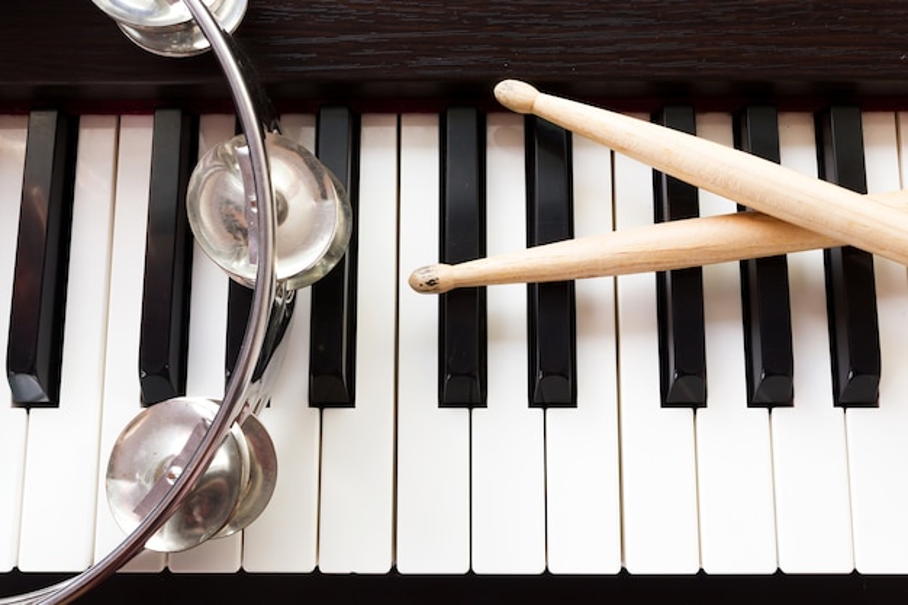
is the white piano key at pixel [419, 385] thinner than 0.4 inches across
no
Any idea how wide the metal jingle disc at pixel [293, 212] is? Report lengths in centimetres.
5.0 centimetres
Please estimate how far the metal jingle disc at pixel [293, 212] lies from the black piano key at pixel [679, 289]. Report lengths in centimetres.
12.3 centimetres
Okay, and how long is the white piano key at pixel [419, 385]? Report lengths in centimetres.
14.3 centimetres
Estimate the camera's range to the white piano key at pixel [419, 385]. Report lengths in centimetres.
40.7 centimetres
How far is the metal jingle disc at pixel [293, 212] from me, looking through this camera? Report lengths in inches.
15.0 inches
